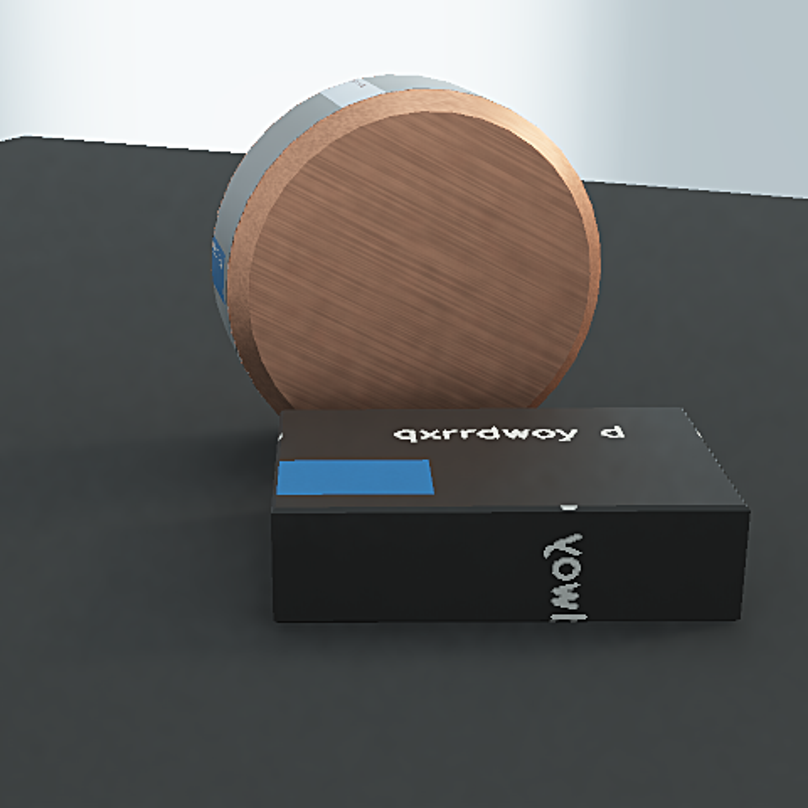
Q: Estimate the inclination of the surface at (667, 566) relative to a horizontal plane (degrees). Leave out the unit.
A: 90
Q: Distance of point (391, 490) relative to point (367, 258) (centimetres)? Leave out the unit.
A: 6.9
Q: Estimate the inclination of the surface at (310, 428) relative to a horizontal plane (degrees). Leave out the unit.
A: 0
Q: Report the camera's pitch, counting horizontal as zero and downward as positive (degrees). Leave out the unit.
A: 19
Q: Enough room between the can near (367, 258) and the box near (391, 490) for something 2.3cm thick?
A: Nope
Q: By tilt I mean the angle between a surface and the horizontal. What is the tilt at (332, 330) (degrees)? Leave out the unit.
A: 90
